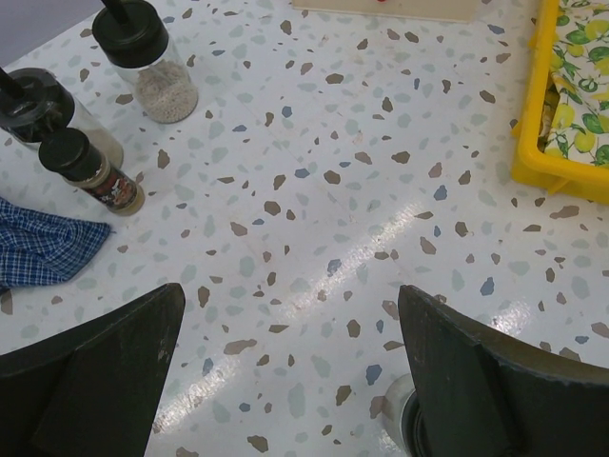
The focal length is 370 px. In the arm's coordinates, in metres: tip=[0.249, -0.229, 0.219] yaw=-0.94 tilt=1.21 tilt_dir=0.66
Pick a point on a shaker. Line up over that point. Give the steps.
Shaker: at (129, 30)
Where the gripper would land: (316, 338)
Gap right in the image ≈ -0.160 m
Gap up in the image ≈ 0.257 m
Image right, in the arm's axes = (cos(yaw), sin(yaw)) = (cos(-0.94), sin(-0.94)) = (0.590, -0.808)
Image up, in the arm's axes = (-sin(yaw), cos(yaw)) = (0.808, 0.590)
Move = gap right × image right + gap up × image up = -0.160 × (0.590, -0.808) + 0.257 × (0.808, 0.590) = (0.113, 0.281) m
New position = tip + move = (0.249, -0.229) + (0.113, 0.281) = (0.362, 0.052) m
Length of the move = √(0.113² + 0.281²) = 0.303 m
Lined up before moving (within 0.02 m)? 0.303 ≥ 0.02, so no
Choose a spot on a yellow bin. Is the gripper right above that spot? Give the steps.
Yellow bin: at (536, 168)
Where the gripper would land: (316, 338)
Gap right in the image ≈ 0.199 m
Gap up in the image ≈ 0.138 m
Image right, in the arm's axes = (cos(yaw), sin(yaw)) = (cos(-0.94), sin(-0.94)) = (0.590, -0.808)
Image up, in the arm's axes = (-sin(yaw), cos(yaw)) = (0.808, 0.590)
Move = gap right × image right + gap up × image up = 0.199 × (0.590, -0.808) + 0.138 × (0.808, 0.590) = (0.229, -0.079) m
New position = tip + move = (0.249, -0.229) + (0.229, -0.079) = (0.478, -0.308) m
Length of the move = √(0.229² + (-0.079)²) = 0.242 m
Lined up (within 0.02 m)? 0.242 ≥ 0.02, so no
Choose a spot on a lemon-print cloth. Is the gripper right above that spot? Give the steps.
Lemon-print cloth: at (578, 137)
Where the gripper would land: (316, 338)
Gap right in the image ≈ 0.249 m
Gap up in the image ≈ 0.175 m
Image right, in the arm's axes = (cos(yaw), sin(yaw)) = (cos(-0.94), sin(-0.94)) = (0.590, -0.808)
Image up, in the arm's axes = (-sin(yaw), cos(yaw)) = (0.808, 0.590)
Move = gap right × image right + gap up × image up = 0.249 × (0.590, -0.808) + 0.175 × (0.808, 0.590) = (0.288, -0.098) m
New position = tip + move = (0.249, -0.229) + (0.288, -0.098) = (0.537, -0.327) m
Length of the move = √(0.288² + (-0.098)²) = 0.304 m
Lined up (within 0.02 m)? 0.304 ≥ 0.02, so no
